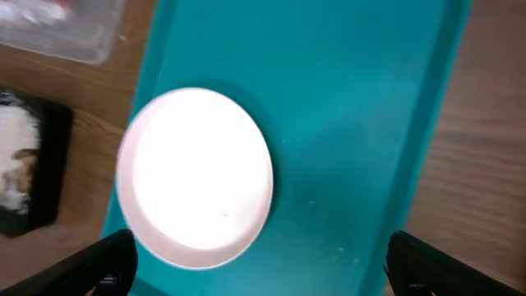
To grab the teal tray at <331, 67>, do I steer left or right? Right, as far as I can tell.
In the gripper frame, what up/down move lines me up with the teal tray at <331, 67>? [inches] Shift 1.4 inches up.
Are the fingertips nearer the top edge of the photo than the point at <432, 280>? Yes.
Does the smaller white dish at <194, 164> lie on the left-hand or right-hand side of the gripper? Left.
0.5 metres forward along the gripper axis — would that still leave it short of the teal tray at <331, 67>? No
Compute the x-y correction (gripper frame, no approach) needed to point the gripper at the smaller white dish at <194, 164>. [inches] You'd move 2.9 inches left and 2.8 inches down.
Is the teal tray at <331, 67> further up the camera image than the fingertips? Yes.
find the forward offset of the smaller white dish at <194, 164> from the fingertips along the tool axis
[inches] 7.4 inches or so.
